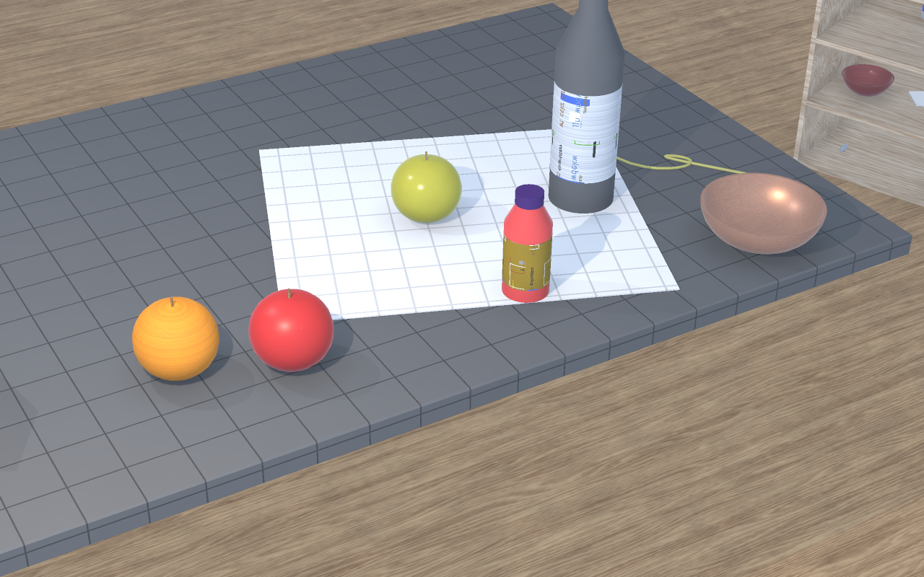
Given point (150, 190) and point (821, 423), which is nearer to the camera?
point (150, 190)

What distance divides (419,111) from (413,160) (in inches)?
10.72

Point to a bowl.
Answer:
(762, 212)

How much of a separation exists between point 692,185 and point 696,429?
84.1 centimetres

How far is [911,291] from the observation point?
295.6 centimetres

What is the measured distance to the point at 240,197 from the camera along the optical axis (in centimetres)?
181.0

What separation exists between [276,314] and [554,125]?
44.0cm

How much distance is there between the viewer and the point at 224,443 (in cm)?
144.0

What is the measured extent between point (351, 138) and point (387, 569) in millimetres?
716

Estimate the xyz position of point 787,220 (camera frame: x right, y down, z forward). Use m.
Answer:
(0.370, -0.078, 1.768)

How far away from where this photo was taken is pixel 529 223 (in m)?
1.588

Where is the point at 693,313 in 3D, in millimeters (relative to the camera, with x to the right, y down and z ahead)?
(243, 26, 1633)

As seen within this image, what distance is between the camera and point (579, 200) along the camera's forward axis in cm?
178.0

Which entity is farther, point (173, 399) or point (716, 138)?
point (716, 138)

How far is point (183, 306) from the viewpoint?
149.0 cm

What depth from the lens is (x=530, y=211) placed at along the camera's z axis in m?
1.586

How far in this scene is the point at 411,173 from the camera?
67.89 inches

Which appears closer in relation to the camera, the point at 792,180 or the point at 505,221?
the point at 505,221
